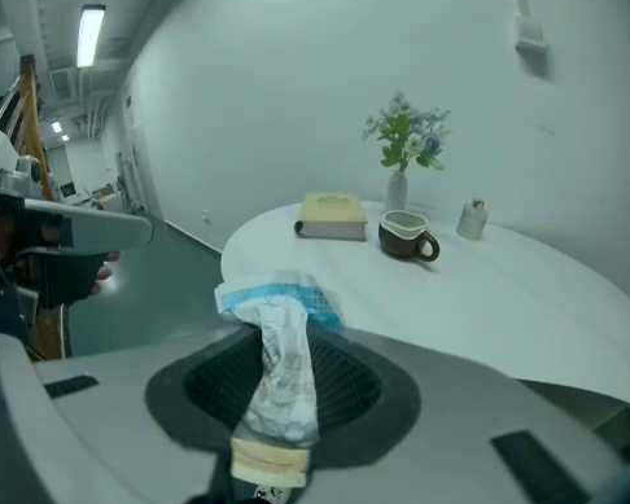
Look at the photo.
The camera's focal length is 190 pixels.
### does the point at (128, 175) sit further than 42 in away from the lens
Yes

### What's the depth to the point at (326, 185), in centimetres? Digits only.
77.9

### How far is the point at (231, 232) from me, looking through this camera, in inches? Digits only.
51.5

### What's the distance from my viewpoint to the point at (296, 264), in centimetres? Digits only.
36.4

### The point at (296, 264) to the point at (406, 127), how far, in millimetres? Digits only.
393

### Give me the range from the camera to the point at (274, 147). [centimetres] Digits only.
80.5

